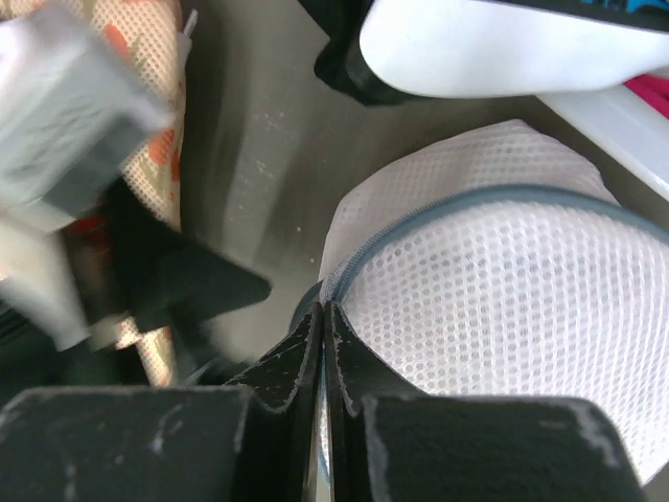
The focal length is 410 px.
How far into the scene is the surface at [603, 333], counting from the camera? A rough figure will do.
Approximately 0.15 m.
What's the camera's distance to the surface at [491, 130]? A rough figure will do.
Maybe 0.18 m.
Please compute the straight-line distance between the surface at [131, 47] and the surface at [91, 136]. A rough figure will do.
Close to 0.14 m.
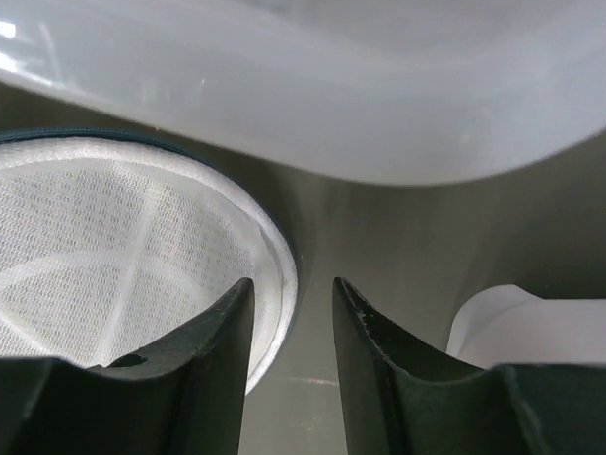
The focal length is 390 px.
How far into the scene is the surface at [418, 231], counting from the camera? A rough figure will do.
Approximately 0.17 m.
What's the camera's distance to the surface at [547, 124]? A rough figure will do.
Maybe 0.15 m.
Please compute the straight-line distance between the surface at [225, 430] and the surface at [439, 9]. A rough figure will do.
Close to 0.14 m.
